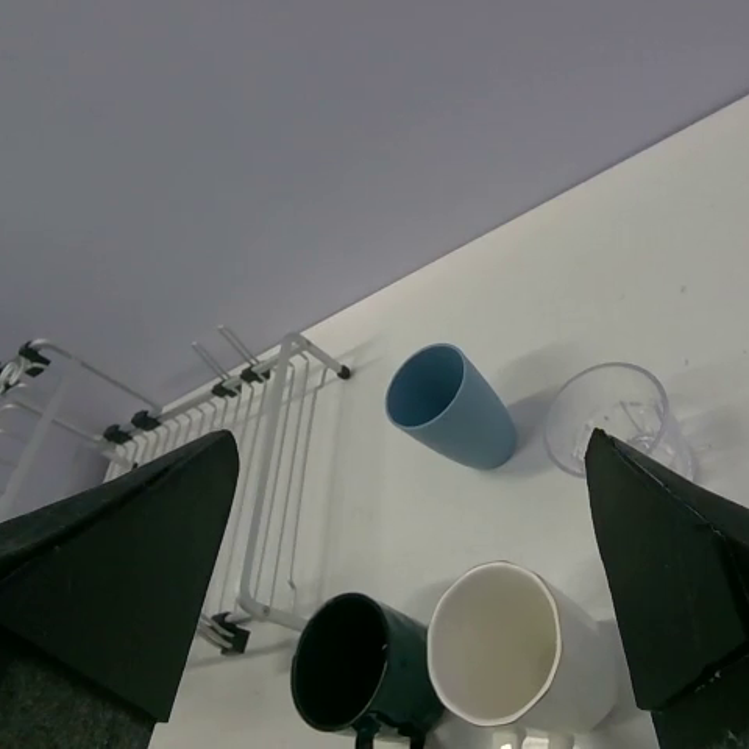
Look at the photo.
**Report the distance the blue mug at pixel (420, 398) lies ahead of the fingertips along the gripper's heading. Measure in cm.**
around 23.6 centimetres

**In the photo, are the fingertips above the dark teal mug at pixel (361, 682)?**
yes

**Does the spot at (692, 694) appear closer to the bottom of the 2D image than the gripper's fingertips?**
yes

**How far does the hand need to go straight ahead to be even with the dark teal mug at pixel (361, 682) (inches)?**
around 1.3 inches

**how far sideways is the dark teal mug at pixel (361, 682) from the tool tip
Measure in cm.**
left by 4.7 centimetres

